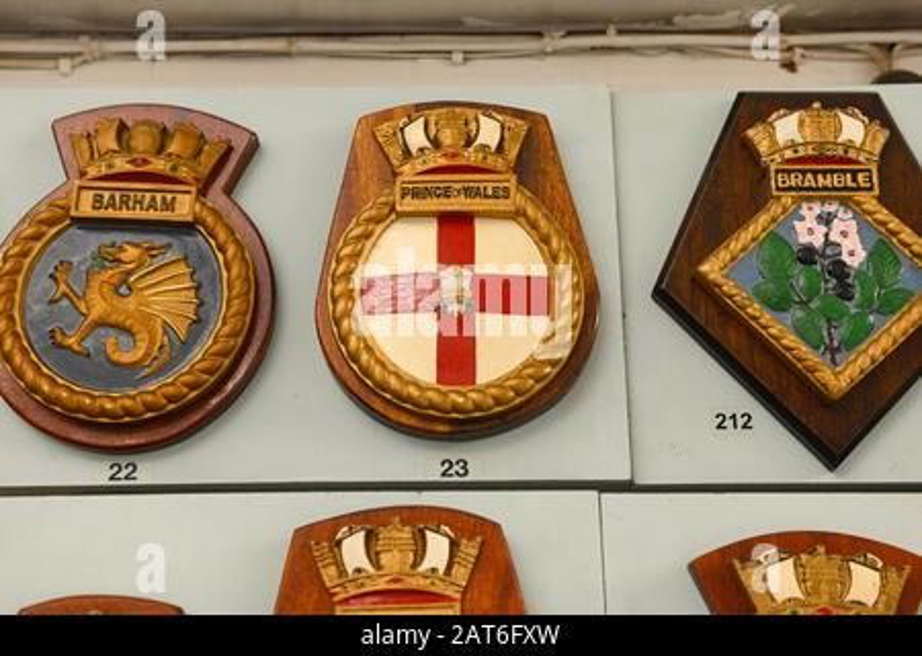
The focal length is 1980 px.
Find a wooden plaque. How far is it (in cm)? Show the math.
Pixel: (455, 271)
Endpoints: (451, 103), (459, 435)
Size in the image = √((459 − 451)² + (435 − 103)²) = 332 px
Real size ≈ 18.8 cm
Depth = focal length × real size ÷ size in the image = 1980 × 18.8 ÷ 332 = 112.1 cm
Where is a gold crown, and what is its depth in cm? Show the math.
Pixel: (820, 583)
Endpoints: (740, 579), (902, 587)
Size in the image = √((902 − 740)² + (587 − 579)²) = 162 px
Real size ≈ 8.6 cm
Depth = focal length × real size ÷ size in the image = 1980 × 8.6 ÷ 162 = 105.1 cm
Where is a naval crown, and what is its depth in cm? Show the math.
Pixel: (396, 566)
Endpoints: (318, 566), (472, 566)
Size in the image = 472 − 318 = 154 px
Real size ≈ 8.1 cm
Depth = focal length × real size ÷ size in the image = 1980 × 8.1 ÷ 154 = 104.1 cm
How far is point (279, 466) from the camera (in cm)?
109.4
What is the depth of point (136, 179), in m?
1.139
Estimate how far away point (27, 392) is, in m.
1.094
